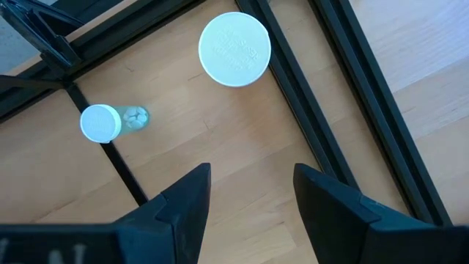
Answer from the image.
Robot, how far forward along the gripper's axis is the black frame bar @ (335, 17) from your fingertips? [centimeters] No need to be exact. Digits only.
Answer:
11
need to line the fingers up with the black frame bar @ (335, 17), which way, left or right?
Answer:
right
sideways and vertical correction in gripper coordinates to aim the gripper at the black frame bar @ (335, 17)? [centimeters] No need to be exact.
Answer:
7 right / 7 up
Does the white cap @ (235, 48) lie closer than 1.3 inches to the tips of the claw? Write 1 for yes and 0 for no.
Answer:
0
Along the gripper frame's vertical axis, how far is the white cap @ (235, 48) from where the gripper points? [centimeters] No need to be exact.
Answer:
5 up
